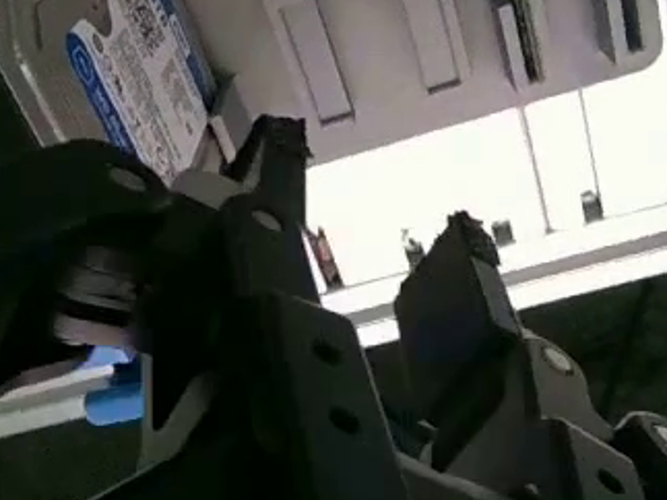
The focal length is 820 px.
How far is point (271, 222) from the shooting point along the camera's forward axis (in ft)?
0.378

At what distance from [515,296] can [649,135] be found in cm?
9.3

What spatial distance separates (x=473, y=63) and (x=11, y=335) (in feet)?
0.828

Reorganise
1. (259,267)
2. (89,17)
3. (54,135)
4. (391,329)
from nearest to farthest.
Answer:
(259,267), (54,135), (89,17), (391,329)

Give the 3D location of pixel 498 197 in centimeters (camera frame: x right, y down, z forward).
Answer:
(7.2, -2.3, 35.9)

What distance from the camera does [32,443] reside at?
5.098 feet

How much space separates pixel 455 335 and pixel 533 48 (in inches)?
7.14

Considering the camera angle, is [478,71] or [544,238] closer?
[478,71]

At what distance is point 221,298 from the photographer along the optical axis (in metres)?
0.099

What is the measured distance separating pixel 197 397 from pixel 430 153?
0.876ft

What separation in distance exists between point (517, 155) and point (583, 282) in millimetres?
73

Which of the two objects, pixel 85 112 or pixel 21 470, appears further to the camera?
pixel 21 470

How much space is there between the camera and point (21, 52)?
176 mm

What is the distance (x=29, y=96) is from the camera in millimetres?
176

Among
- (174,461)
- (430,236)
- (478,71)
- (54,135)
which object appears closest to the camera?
(174,461)

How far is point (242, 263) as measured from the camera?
102mm

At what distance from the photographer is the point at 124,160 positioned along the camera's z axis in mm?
110

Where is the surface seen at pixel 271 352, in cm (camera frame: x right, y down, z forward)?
(-0.6, 1.1, 8.5)

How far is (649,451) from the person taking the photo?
113mm

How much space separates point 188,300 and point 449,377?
47 mm

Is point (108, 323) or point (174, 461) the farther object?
point (108, 323)

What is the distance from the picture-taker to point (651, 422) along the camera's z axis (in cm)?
11.8

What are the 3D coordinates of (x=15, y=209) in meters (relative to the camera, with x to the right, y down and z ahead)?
(-0.035, -0.004, 0.091)
